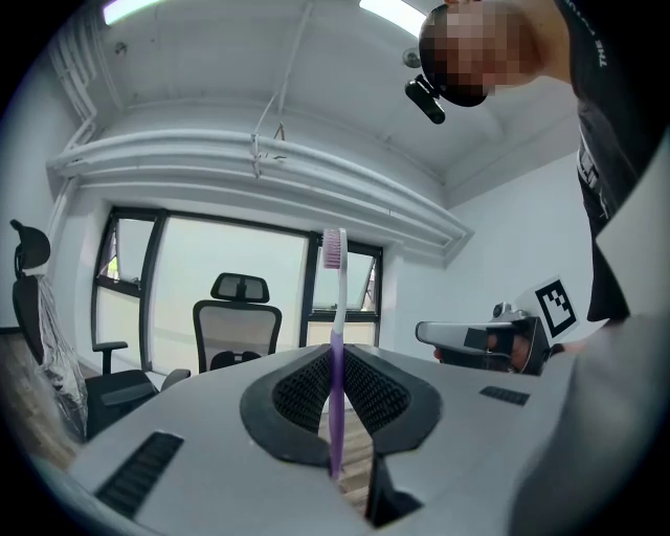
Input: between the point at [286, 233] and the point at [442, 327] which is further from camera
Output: I think the point at [286, 233].
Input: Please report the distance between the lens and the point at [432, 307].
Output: It's 1.85 m away.
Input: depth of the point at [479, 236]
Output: Roughly 1.61 m.
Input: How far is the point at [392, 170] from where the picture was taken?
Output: Looks like 1.78 m.
